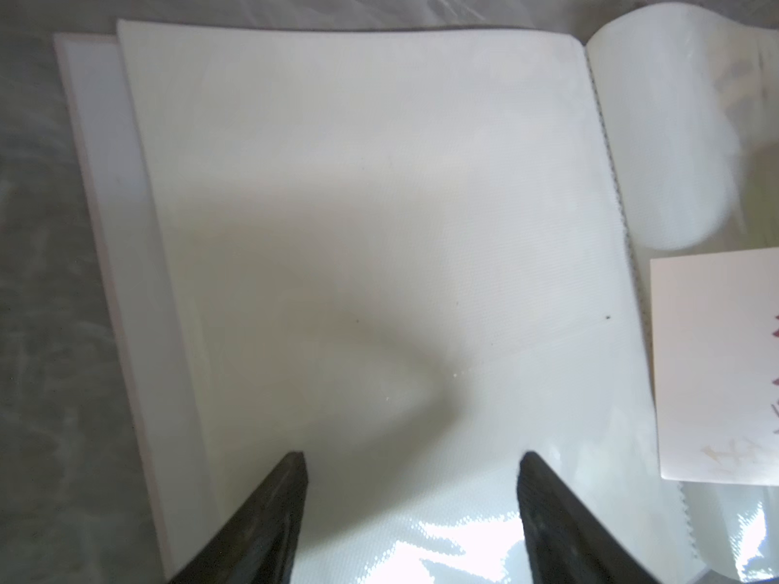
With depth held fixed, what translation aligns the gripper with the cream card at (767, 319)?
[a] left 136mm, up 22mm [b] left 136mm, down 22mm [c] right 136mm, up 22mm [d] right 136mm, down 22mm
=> [c]
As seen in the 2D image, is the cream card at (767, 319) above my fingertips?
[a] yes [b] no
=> [a]
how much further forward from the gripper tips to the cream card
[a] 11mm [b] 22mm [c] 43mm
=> [c]
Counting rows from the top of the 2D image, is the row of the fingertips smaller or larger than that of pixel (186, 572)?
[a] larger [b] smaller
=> [b]
